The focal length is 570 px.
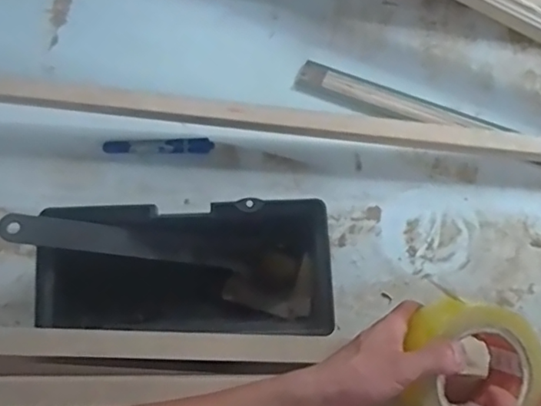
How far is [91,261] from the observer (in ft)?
1.98

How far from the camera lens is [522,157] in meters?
0.71

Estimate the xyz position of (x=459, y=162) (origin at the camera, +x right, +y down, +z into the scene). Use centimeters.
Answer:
(23.9, -5.2, 71.6)

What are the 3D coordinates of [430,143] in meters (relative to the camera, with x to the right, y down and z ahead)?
(0.204, -0.076, 0.720)

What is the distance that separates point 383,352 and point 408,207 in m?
0.29

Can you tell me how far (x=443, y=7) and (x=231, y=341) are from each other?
542 millimetres

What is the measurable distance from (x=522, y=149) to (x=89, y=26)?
59.2 centimetres

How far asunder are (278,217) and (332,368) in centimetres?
20.8

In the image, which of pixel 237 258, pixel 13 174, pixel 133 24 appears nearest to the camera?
pixel 237 258

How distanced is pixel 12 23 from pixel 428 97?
57.2 cm

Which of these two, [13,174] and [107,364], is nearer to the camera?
[107,364]

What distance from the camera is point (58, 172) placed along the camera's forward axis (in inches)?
27.98

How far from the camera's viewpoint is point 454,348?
0.46 metres

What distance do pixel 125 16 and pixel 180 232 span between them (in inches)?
14.10

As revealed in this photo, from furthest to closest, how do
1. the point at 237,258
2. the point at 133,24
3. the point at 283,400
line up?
1. the point at 133,24
2. the point at 237,258
3. the point at 283,400

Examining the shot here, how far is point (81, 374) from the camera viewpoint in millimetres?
526

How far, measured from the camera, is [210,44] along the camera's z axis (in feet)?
2.55

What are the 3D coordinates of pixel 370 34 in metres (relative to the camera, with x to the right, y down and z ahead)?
(0.136, -0.231, 0.770)

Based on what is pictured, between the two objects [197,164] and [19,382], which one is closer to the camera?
[19,382]

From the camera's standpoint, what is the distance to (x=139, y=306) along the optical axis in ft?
2.10

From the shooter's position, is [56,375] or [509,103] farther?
[509,103]

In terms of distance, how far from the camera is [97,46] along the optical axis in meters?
0.78

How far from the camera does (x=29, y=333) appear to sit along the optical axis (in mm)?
530
